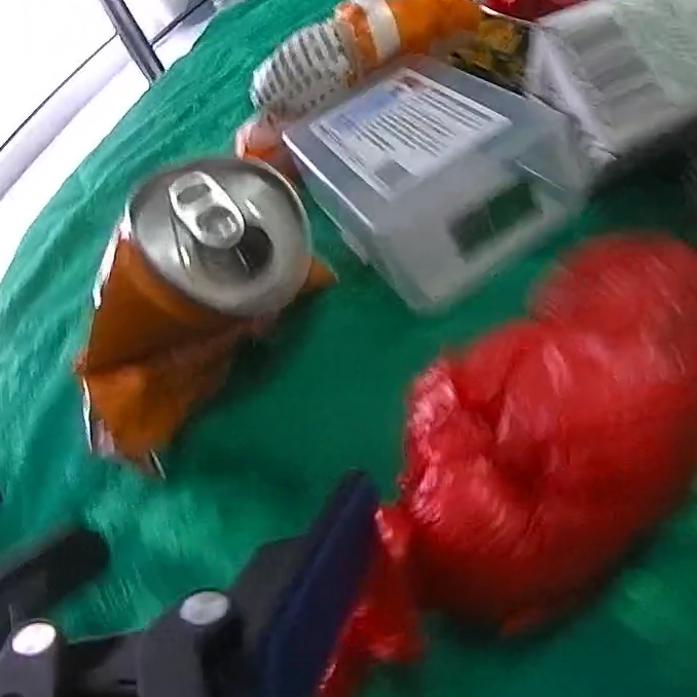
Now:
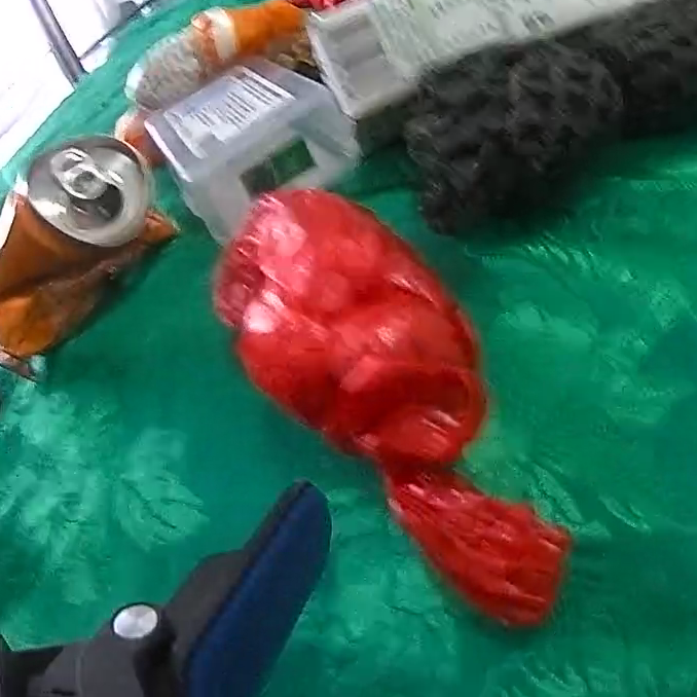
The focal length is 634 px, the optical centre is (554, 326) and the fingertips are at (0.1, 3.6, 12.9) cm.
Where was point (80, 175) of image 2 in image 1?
[210, 210]
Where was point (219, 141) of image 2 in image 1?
[410, 174]
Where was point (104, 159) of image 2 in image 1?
[235, 187]
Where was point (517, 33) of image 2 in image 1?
out of view
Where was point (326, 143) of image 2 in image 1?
[548, 182]
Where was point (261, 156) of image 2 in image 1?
[476, 199]
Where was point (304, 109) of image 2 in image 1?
[530, 137]
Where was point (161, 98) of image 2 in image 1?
[300, 104]
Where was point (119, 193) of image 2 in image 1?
[266, 238]
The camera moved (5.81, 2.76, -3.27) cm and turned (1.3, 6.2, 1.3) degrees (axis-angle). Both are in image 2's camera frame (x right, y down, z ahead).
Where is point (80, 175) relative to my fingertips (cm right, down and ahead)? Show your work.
Match in image 1: (210, 210)
Lens distortion: too large to triangulate
Estimated depth ≈ 16.3 cm
Right of the camera ≈ -15.8 cm
Down from the camera ≈ -5.1 cm
From the fingertips = (right, down, depth) - fingertips = (-15.8, -5.1, 16.3) - (0.1, 3.6, 12.9) = (-15.9, -8.7, 3.4) cm
Between the fingers? no
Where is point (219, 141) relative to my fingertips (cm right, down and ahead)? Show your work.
Match in image 1: (410, 174)
Lens distortion: too large to triangulate
Estimated depth ≈ 18.6 cm
Right of the camera ≈ -11.4 cm
Down from the camera ≈ -6.3 cm
From the fingertips = (right, down, depth) - fingertips = (-11.4, -6.3, 18.6) - (0.1, 3.6, 12.9) = (-11.5, -9.9, 5.7) cm
Between the fingers? no
